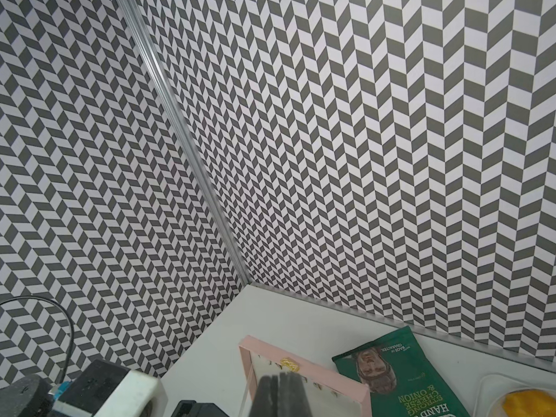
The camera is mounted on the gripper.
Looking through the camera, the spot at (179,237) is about 0.83 metres away.
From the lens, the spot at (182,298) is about 0.85 metres away.
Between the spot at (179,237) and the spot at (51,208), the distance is 0.33 metres.
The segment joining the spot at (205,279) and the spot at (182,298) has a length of 0.10 metres.
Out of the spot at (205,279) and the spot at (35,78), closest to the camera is the spot at (35,78).
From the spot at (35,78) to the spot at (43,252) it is 0.34 metres.
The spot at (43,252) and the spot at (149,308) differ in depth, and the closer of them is the spot at (43,252).
